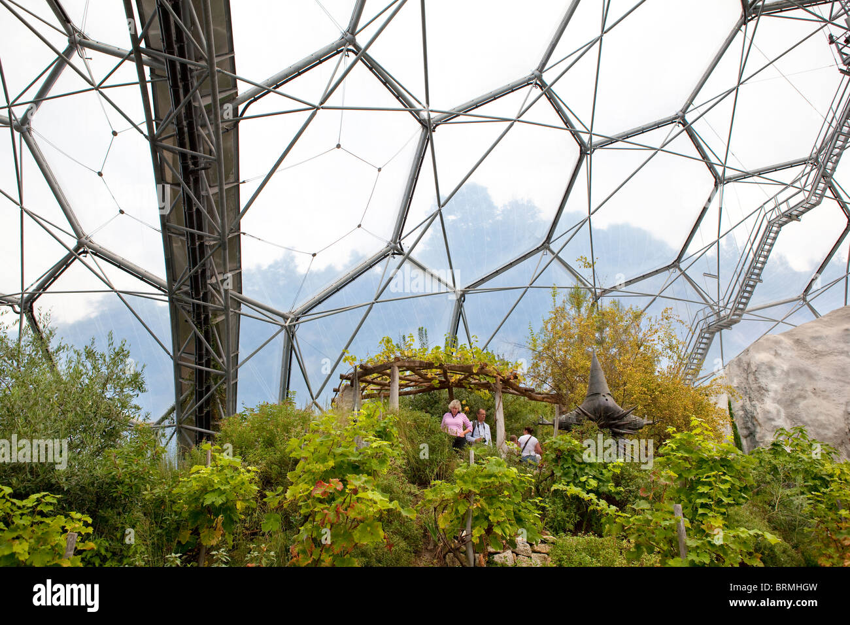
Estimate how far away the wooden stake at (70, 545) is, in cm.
637.1
